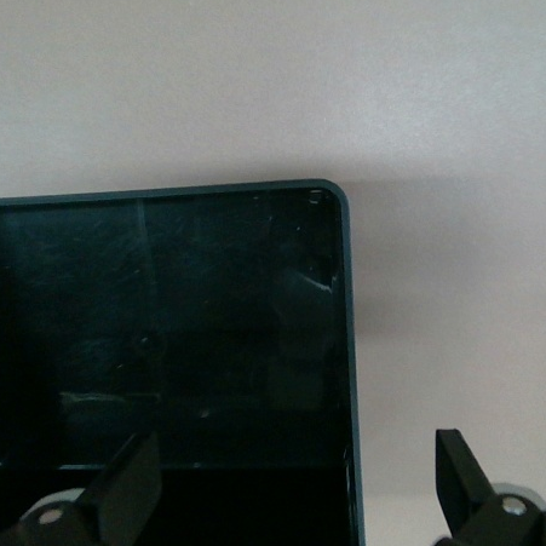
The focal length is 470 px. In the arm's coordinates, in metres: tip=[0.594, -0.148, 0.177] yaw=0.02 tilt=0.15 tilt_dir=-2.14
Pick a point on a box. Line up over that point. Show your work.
Box: at (184, 314)
Where the gripper would land: (331, 293)
Gap right in the image ≈ -0.108 m
Gap up in the image ≈ -0.018 m
Image right, in the arm's axes = (cos(yaw), sin(yaw)) = (cos(0.02), sin(0.02)) = (1.000, 0.020)
Image up, in the arm's axes = (-sin(yaw), cos(yaw)) = (-0.020, 1.000)
Move = gap right × image right + gap up × image up = -0.108 × (1.000, 0.020) + (-0.018) × (-0.020, 1.000) = (-0.108, -0.020) m
Target = tip + move = (0.594, -0.148) + (-0.108, -0.020) = (0.486, -0.168) m
Length of the move = √((-0.108)² + (-0.020)²) = 0.110 m
Already lined up (within 0.02 m)? 0.110 ≥ 0.02, so no
